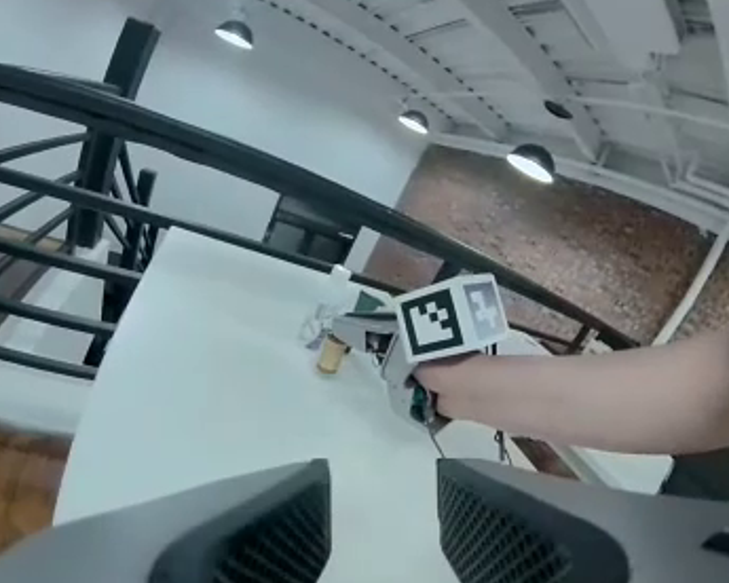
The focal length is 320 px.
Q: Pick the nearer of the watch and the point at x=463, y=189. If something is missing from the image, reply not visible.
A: not visible
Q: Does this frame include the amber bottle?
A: yes
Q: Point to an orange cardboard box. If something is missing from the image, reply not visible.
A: not visible
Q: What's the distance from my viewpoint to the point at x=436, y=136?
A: Around 6.16 metres.
